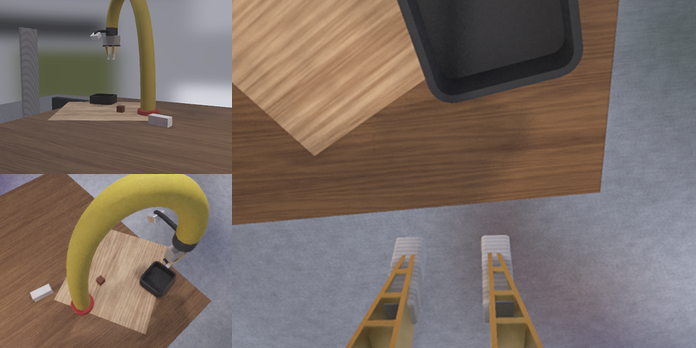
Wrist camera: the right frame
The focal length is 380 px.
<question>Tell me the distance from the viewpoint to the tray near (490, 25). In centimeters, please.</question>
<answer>31.4 cm</answer>
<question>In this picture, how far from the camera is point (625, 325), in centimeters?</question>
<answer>199.1 cm</answer>
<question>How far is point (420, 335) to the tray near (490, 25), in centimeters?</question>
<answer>202.7 cm</answer>
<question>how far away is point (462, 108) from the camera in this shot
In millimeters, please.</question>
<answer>364 mm</answer>
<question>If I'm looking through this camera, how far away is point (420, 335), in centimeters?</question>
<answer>206.5 cm</answer>
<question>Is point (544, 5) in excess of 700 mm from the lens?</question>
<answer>nope</answer>
